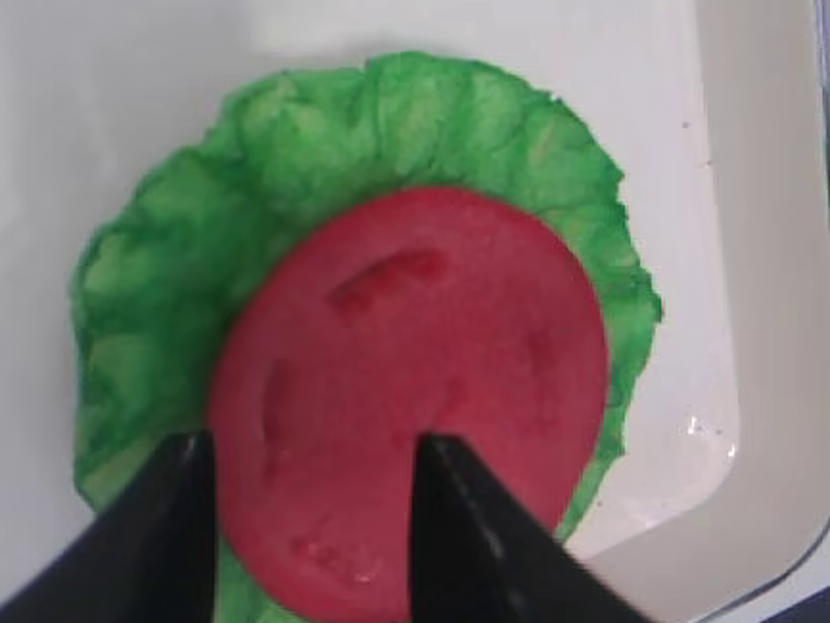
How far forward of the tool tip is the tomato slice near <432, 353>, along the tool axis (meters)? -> about 0.044 meters
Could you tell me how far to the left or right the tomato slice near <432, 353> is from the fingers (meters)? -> right by 0.021 meters
